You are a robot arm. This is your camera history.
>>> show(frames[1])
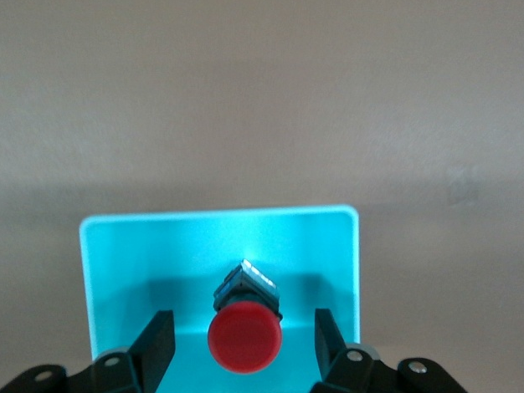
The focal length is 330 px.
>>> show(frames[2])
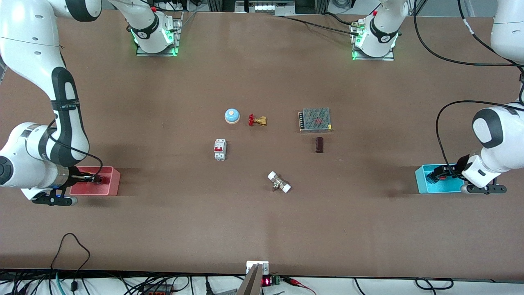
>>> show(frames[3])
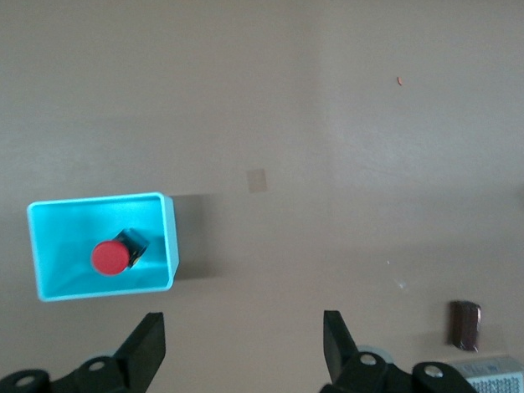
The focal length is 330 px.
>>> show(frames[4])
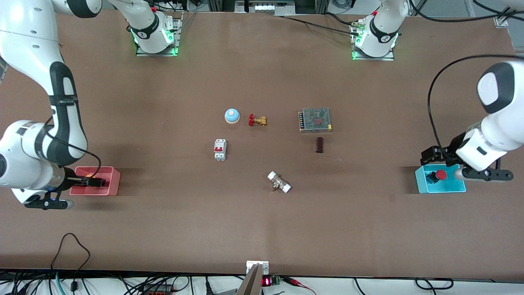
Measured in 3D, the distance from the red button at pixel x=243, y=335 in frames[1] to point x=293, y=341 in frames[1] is 3.6 inches.
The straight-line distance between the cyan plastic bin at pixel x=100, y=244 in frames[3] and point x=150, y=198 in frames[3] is 3.3 inches.
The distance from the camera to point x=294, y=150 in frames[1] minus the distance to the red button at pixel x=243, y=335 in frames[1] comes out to 2.9 inches.
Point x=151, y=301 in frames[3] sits 17.0 inches from the camera.
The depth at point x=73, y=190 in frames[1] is 9.2 inches.
